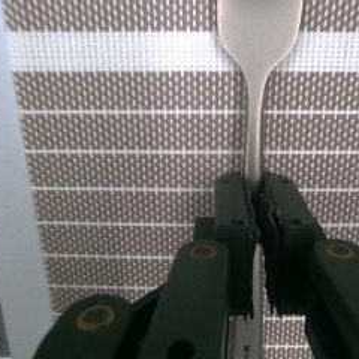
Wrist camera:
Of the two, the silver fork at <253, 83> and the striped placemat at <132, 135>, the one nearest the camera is the silver fork.
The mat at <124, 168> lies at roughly 11.2 cm from the camera.
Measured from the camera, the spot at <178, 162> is 10.9 cm away.
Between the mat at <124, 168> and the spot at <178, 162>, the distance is 1.8 cm.
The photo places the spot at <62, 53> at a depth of 10.2 cm.
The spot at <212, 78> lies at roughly 9.9 cm from the camera.
